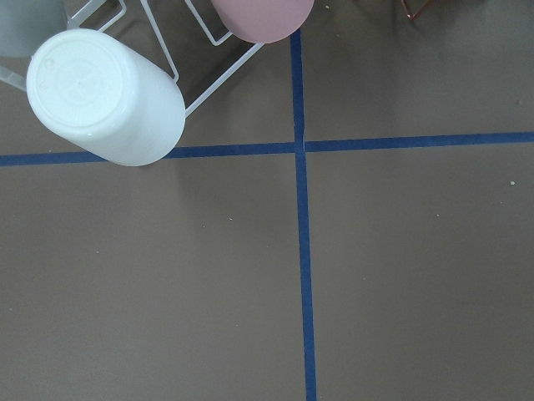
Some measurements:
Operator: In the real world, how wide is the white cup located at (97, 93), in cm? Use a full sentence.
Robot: For the white cup located at (97, 93), the width is 5.7 cm.
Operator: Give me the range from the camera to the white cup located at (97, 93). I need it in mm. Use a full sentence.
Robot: The white cup located at (97, 93) has a depth from the camera of 192 mm.
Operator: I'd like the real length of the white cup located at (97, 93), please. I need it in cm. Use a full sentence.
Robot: End to end, the white cup located at (97, 93) spans about 9.6 cm.
